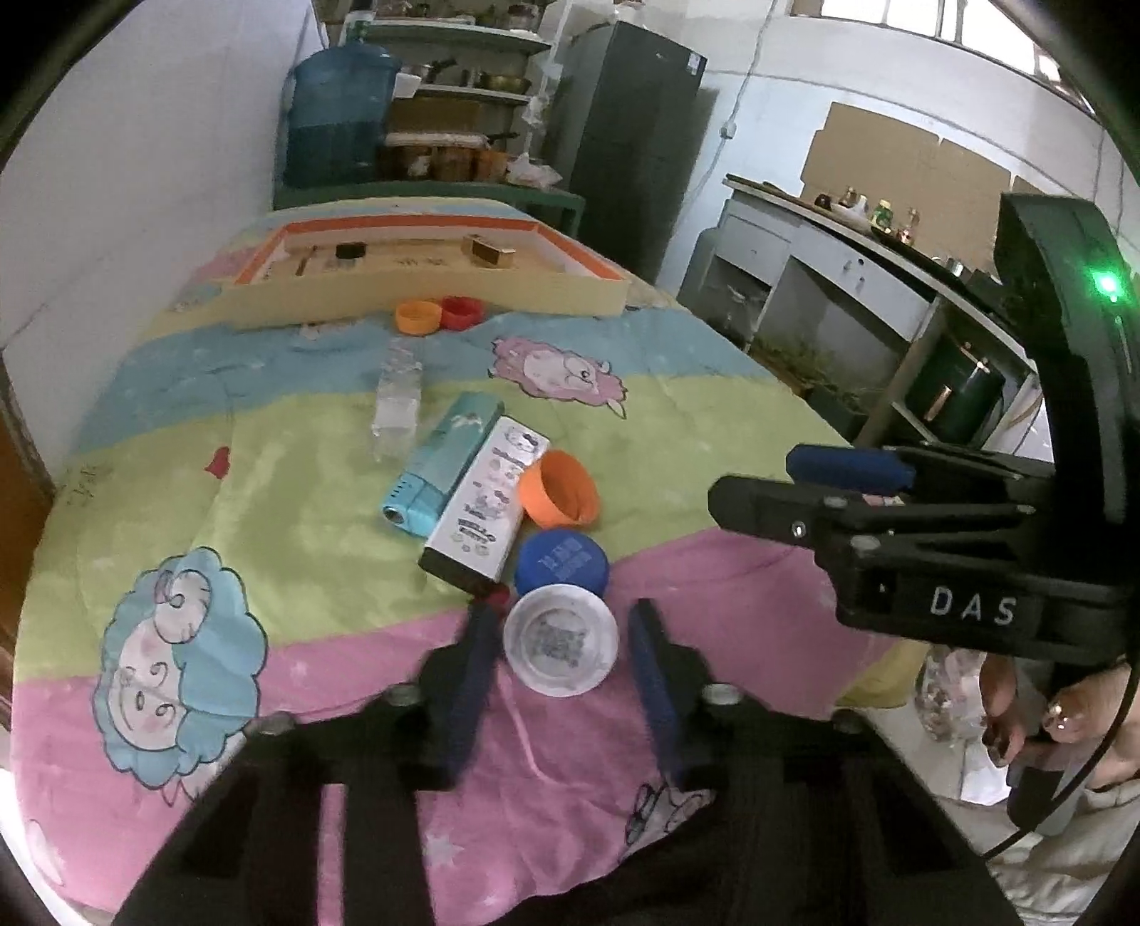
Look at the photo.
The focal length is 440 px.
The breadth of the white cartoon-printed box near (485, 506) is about 25 mm.
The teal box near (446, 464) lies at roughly 161 mm from the camera.
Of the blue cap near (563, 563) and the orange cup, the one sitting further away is the orange cup.
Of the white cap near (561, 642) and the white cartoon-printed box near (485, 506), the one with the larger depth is the white cartoon-printed box.
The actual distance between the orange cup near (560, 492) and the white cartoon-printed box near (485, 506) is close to 29 mm.
